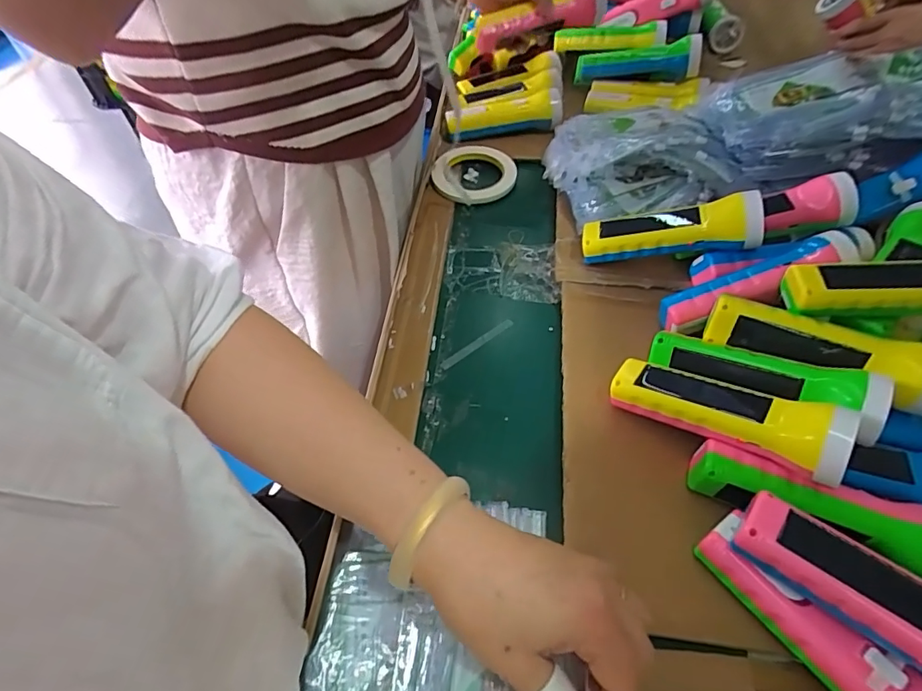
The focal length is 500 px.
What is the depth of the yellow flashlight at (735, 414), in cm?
37.5
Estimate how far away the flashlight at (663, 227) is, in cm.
48.9
